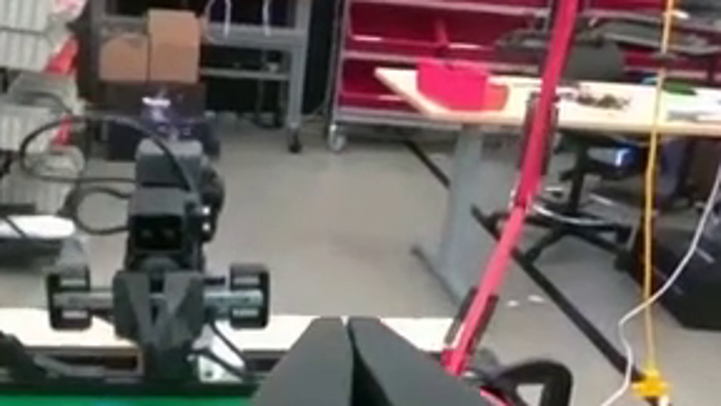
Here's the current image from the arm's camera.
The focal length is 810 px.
**Question:** depth of the spot at [647, 66]
In m, please. Digits only.
**Answer:** 3.64

**Question:** Along the viewing direction, how far away is the spot at [434, 156], in m? Digits only.
**Answer:** 4.55

**Question:** The spot at [58, 337] and the spot at [707, 51]: how much farther off is the second one, in m? Digits only.
**Answer:** 2.59

**Question:** Which lies at the greater depth: the spot at [78, 229] or the spot at [239, 199]?
**Answer:** spot at [239, 199]

